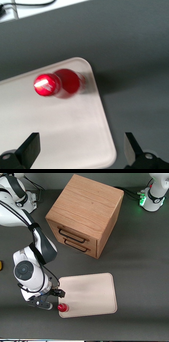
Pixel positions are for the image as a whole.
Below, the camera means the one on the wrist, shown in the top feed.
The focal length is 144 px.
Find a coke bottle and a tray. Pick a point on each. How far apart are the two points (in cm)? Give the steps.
Coke bottle: at (60, 84), depth ≈ 18.5 cm
Tray: at (25, 120), depth ≈ 35.4 cm
Offset in the image plane ≈ 14.9 cm
Depth offset = 35.4 − 18.5 = 16.9 cm
Distance = √(offset in the image plane² + depth offset²) = √(14.9² + 16.9²) = 22.5 cm
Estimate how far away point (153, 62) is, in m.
0.326
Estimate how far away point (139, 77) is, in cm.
33.0
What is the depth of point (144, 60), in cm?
32.7
